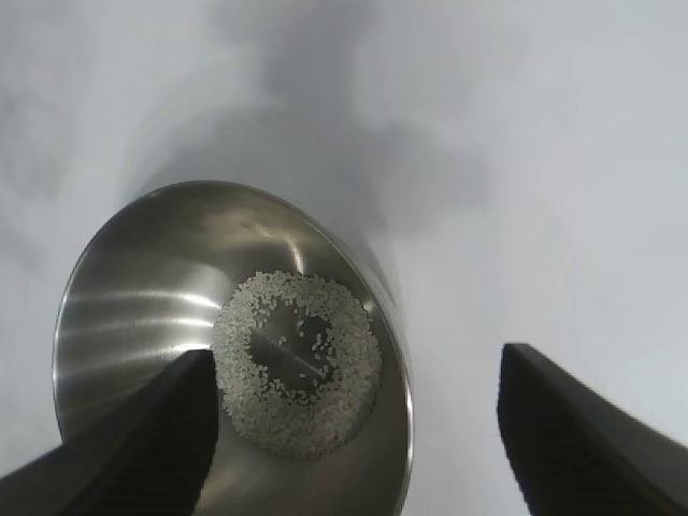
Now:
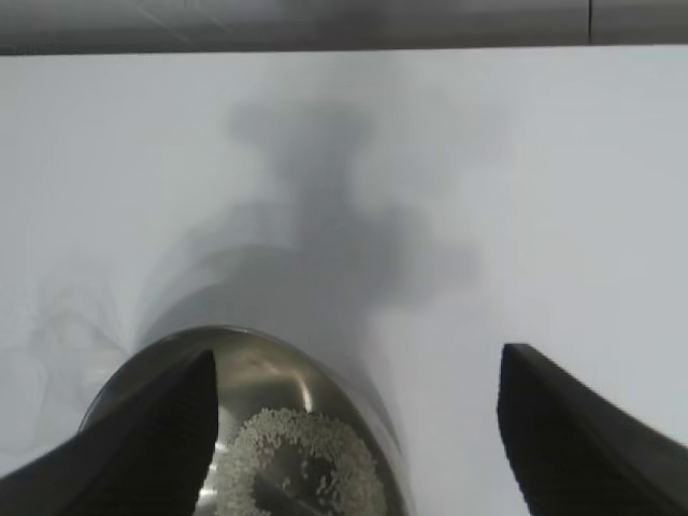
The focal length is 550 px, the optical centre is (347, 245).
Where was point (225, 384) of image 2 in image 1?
[216, 246]
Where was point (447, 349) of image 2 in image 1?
[445, 211]
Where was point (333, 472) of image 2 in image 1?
[328, 330]
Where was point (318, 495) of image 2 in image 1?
[314, 350]
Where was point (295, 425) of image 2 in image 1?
[290, 287]
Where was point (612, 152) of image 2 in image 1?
out of view
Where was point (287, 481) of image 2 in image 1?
[283, 338]
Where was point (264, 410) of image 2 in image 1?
[259, 273]
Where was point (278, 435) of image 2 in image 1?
[274, 297]
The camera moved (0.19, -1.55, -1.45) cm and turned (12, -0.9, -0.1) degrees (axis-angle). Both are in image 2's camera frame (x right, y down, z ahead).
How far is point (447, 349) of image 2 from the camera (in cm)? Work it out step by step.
Same point in image 1: (445, 211)
Lens distortion: small
Without the rotation = (445, 211) rotated by (-12, 0.9, 0.1) degrees = (455, 327)
Parallax in y = 327 - 349 = -22 px
Pixels from centre = 327 - 245 = 82 px
Depth = (focal length * move down - pixels from centre * move ahead) / parallax = (550 * (-1.55) - 82 * (-1.45)) / (-22) = (-852.5 - (-118.9)) / (-22) = -733.6 / (-22) = 33.3 cm
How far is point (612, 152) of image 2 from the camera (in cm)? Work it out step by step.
Same point in image 1: out of view, so can't triangulate
Depth by eye ≈ 32.1 cm
